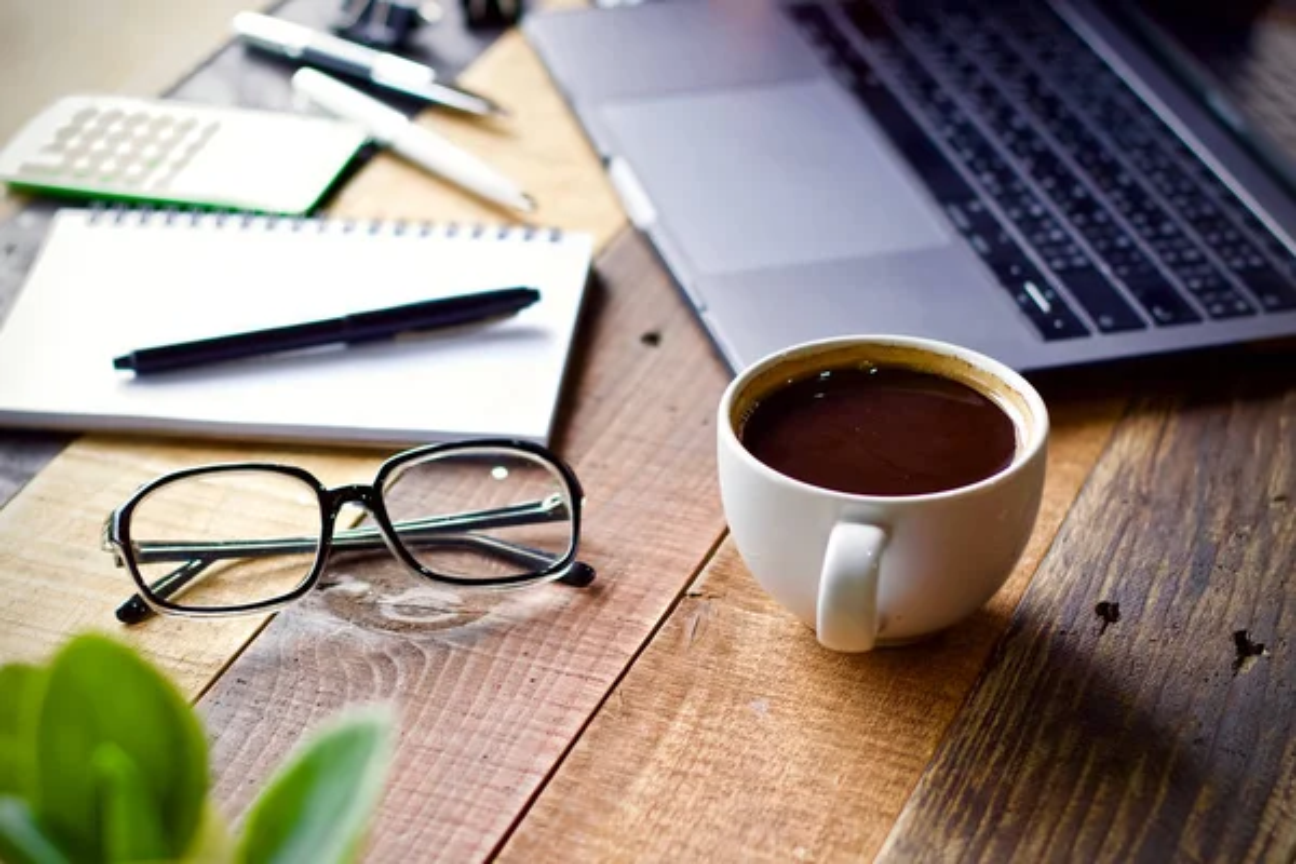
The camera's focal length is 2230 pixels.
- Tell me how wide the silver pen at (357, 63) is.
- 13 millimetres
- How much jaw opening does the white coffee cup require?
- 82 millimetres
- What's the z-distance of the silver pen at (357, 63) from the camera?
- 895 millimetres
